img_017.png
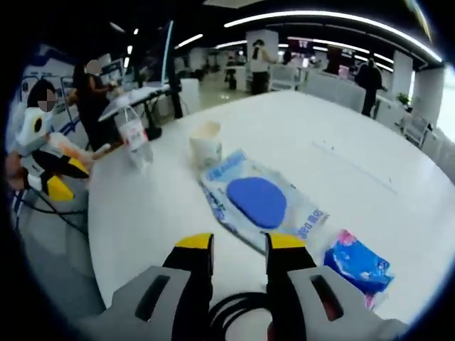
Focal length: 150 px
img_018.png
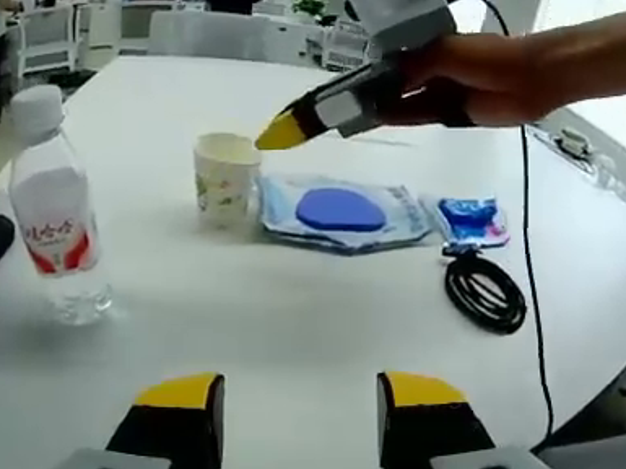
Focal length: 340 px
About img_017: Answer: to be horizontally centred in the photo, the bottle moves right.
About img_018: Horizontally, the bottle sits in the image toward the left.
